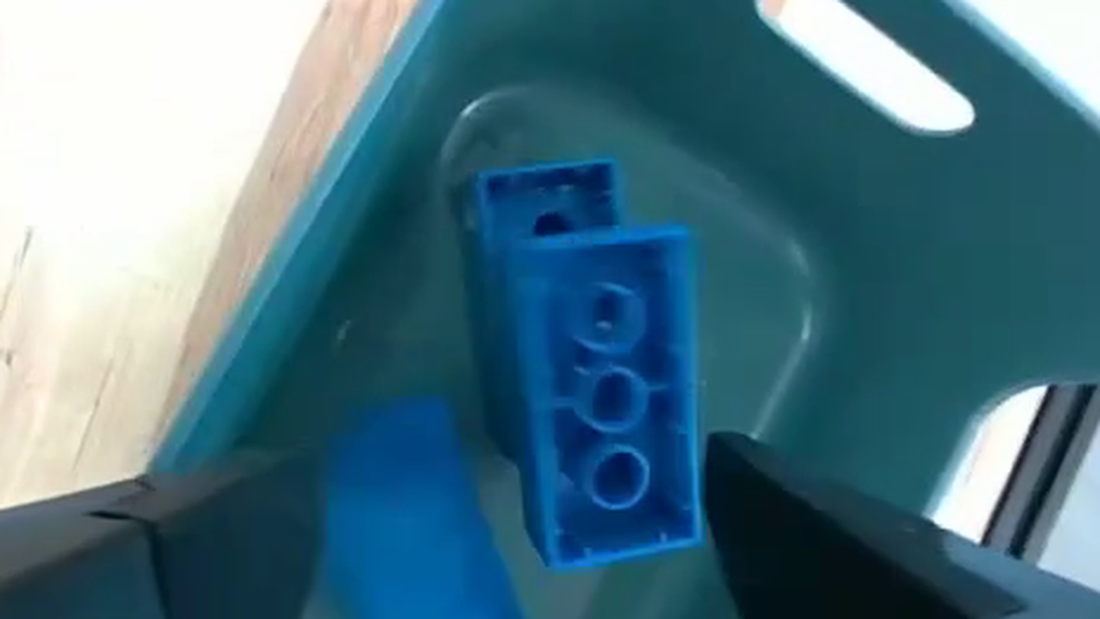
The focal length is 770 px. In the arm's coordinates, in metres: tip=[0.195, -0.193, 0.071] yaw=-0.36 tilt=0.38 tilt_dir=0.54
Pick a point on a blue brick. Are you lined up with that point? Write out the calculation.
Blue brick: pixel (603, 387)
Going straight down, the gripper lands at: (420, 405)
Error right in the image ≈ 0.029 m
Error up in the image ≈ 0.006 m
Image right, in the arm's axes = (cos(yaw), sin(yaw)) = (cos(-0.36), sin(-0.36)) = (0.936, -0.352)
Image up, in the arm's axes = (-sin(yaw), cos(yaw)) = (0.352, 0.936)
Move = error right × image right + error up × image up = 0.029 × (0.936, -0.352) + 0.006 × (0.352, 0.936) = (0.029, -0.005) m
New position = tip + move = (0.195, -0.193) + (0.029, -0.005) = (0.224, -0.198) m
Distance to move = √(0.029² + (-0.005)²) = 0.029 m
Lined up (within 0.02 m)? 0.029 ≥ 0.02, so no
